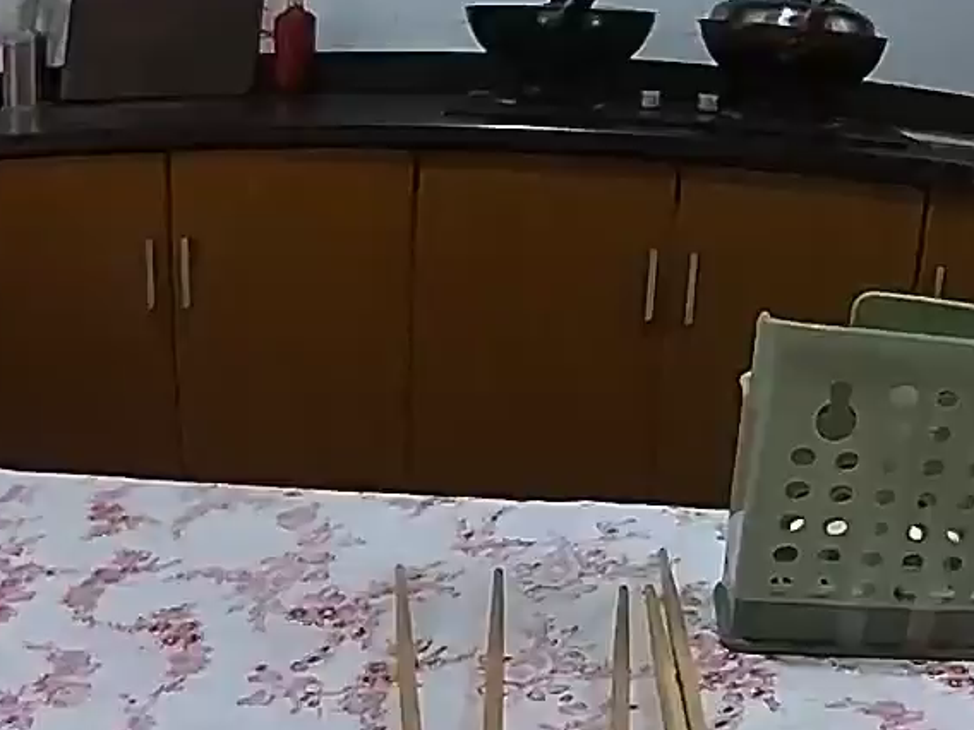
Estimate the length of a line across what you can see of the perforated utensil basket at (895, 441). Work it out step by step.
Actual size ≈ 15.7 cm
Edges: (877, 657), (925, 299)
Size in pixels = √((925 − 877)² + (657 − 299)²) = 361 px
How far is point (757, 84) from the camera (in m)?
1.688
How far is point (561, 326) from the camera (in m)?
1.572
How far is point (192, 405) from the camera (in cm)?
159.0
